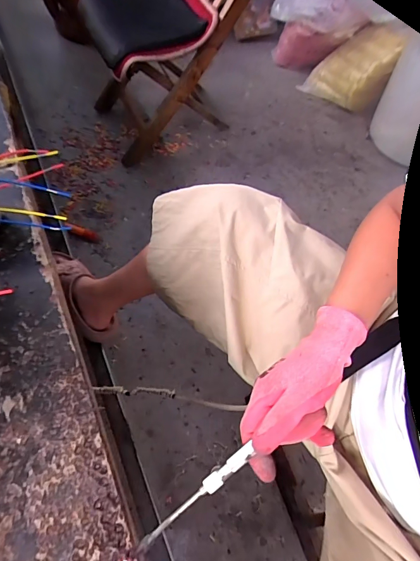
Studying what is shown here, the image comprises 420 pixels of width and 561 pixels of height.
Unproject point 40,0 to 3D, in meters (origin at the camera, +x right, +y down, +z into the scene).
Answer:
(-0.688, -1.138, 1.496)

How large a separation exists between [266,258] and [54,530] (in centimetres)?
40.5

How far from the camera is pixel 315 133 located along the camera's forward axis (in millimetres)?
1363

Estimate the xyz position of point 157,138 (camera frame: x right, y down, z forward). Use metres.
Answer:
(-0.180, -0.481, 1.253)

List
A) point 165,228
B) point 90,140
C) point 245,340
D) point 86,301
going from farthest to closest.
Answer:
point 90,140, point 86,301, point 165,228, point 245,340

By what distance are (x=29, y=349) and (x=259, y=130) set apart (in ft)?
3.97

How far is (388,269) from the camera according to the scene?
384 millimetres

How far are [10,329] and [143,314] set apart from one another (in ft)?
1.97

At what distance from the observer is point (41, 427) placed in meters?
0.37

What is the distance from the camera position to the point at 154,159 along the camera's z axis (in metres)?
1.26

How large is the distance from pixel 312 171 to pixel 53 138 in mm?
904

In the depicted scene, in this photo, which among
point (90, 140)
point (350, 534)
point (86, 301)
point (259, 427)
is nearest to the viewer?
point (259, 427)

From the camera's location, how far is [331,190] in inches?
50.07

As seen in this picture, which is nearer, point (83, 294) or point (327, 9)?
point (83, 294)

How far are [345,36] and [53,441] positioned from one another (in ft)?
5.07

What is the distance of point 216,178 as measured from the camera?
1241 mm

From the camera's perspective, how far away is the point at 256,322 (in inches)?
21.92

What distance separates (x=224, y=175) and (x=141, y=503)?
966mm

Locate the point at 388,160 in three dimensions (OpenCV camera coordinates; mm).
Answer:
(640, -429, 1319)

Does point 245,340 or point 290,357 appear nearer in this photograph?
point 290,357

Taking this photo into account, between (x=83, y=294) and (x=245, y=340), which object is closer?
(x=245, y=340)

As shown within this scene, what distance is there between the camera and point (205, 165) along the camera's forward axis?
1.24m

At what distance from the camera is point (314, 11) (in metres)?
1.29
